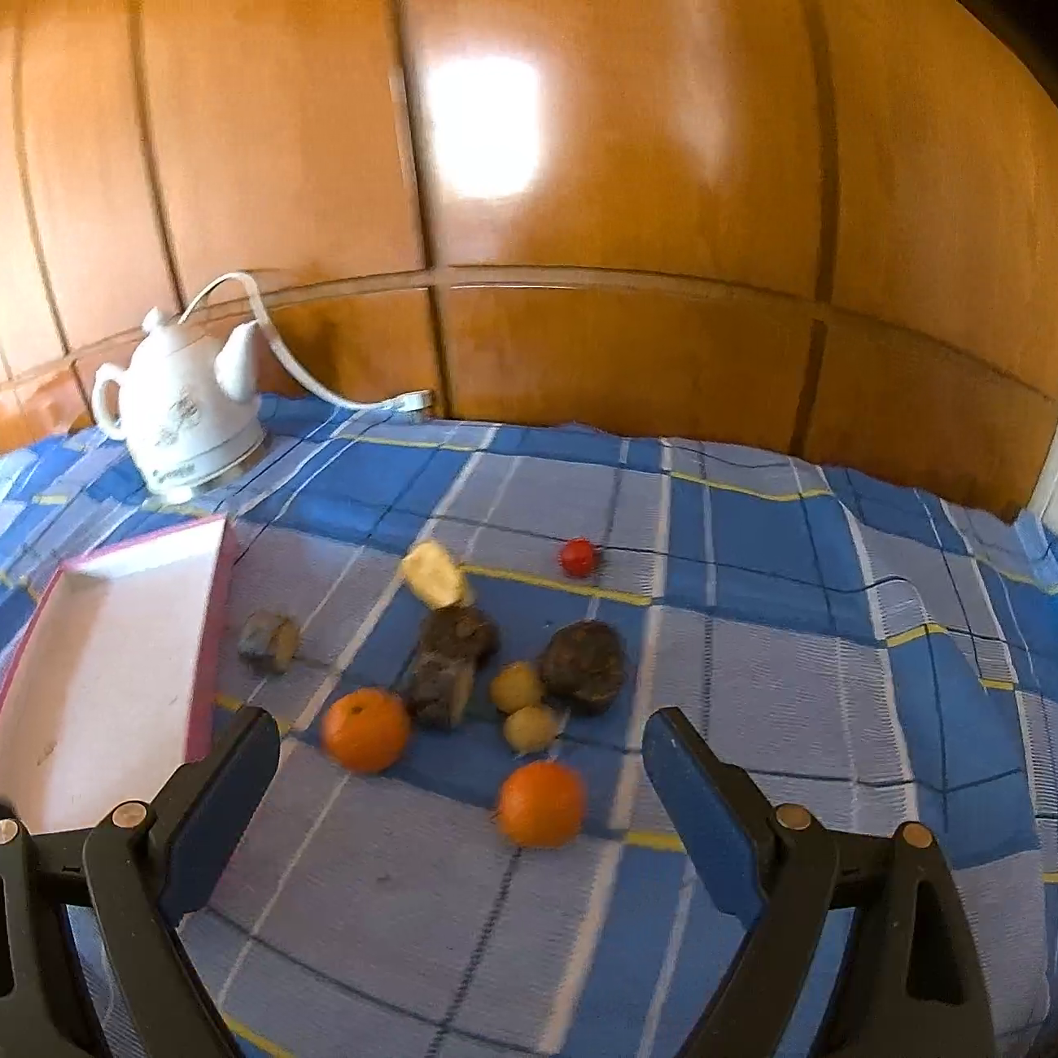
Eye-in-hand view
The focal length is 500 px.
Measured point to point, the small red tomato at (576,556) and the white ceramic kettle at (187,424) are 378 millimetres apart.
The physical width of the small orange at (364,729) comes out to 41 millimetres.
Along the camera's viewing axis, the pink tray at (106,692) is 276 millimetres out.
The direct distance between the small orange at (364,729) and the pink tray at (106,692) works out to 207 millimetres.
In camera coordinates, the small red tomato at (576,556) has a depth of 323 millimetres.
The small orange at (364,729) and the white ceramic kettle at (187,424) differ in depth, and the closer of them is the small orange.
